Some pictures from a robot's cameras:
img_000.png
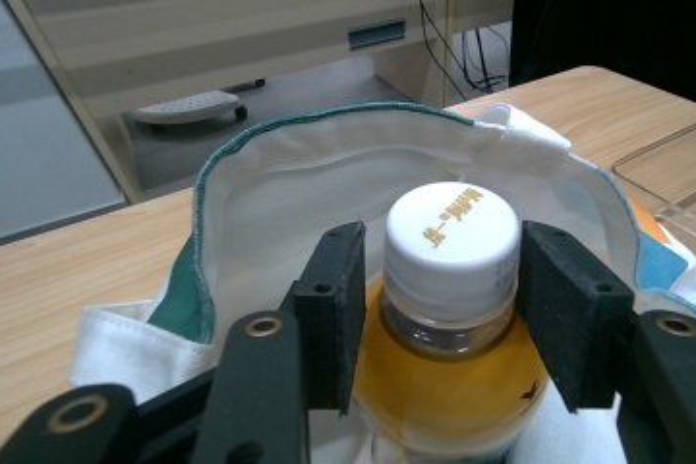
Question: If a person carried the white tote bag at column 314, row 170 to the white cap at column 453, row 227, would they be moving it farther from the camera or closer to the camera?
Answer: closer

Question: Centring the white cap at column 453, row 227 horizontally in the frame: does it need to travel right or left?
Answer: left

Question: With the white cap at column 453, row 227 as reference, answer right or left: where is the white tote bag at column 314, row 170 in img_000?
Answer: left

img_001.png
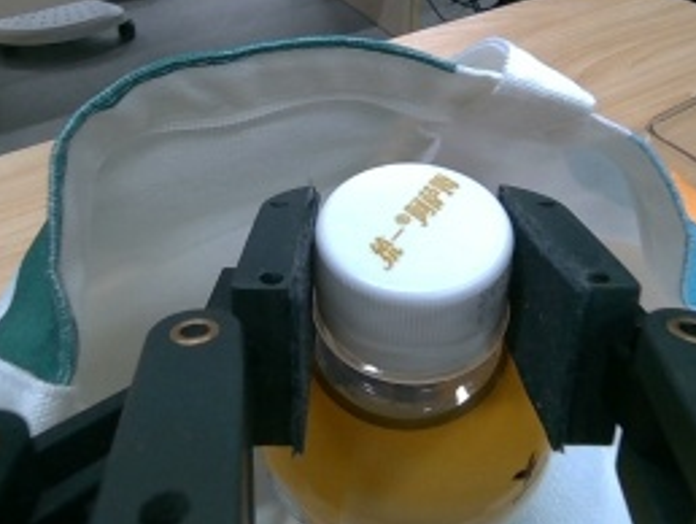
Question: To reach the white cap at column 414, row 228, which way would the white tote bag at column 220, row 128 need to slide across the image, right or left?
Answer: right

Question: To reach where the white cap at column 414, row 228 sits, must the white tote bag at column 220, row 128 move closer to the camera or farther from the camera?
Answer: closer

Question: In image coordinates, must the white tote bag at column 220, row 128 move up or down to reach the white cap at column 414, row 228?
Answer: down

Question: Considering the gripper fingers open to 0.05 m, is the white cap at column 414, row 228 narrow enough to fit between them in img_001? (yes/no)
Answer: yes

